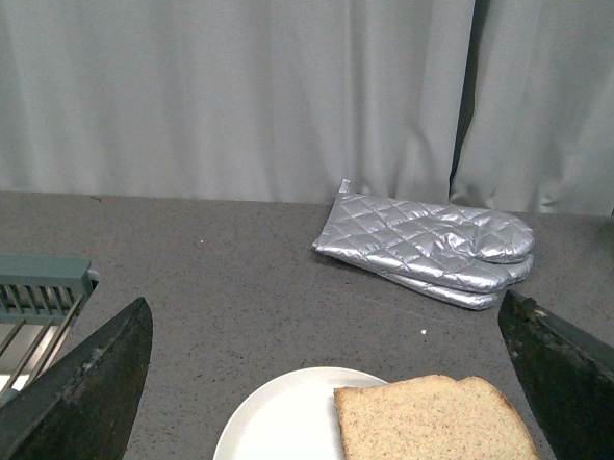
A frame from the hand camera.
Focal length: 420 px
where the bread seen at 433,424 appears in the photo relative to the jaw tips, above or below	below
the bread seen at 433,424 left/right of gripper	right
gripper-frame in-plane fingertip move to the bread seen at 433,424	right by 4.5 inches and down by 9.5 inches
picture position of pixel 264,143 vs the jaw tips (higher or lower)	higher
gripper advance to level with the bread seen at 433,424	5.4 inches
